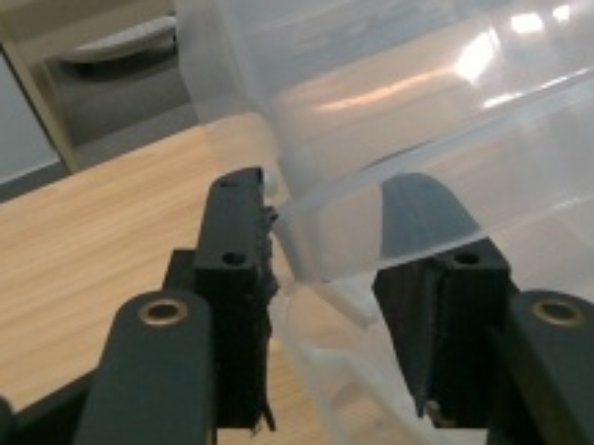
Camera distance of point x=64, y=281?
40 centimetres.
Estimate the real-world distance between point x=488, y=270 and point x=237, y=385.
4 centimetres.
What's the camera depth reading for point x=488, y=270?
8 centimetres.
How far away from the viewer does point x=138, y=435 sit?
5 centimetres.
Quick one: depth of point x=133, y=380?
6 centimetres.
